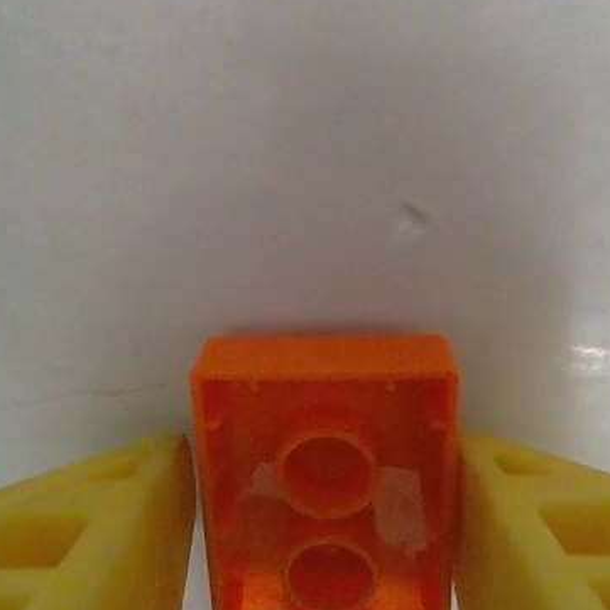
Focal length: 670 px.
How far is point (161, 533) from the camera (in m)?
0.077
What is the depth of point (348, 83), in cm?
8.1
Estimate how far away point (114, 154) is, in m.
0.086
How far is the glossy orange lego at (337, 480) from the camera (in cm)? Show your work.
Real span ≈ 3.1 cm
Edges: (200, 480), (455, 480)
Span in the image = 455 - 200 = 255 px
Depth = focal length · real span / span in the image = 670 · 3.1 / 255 = 8.1 cm
